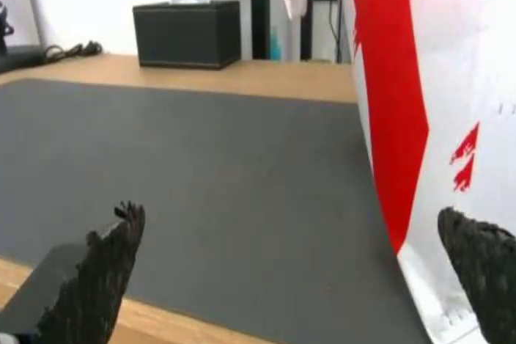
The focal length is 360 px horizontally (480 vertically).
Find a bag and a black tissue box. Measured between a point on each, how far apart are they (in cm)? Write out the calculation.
Bag: at (482, 62), depth ~ 15.3 cm
Black tissue box: at (179, 35), depth ~ 74.6 cm
Offset in the image plane ~ 36.3 cm
Depth offset = 74.6 - 15.3 = 59.3 cm
Straight-line distance = sqrt(offset in the image plane**2 + depth offset**2) = sqrt(36.3**2 + 59.3**2) = 69.5 cm
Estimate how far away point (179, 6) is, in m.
0.730
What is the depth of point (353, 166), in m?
0.374
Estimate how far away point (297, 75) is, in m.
0.683
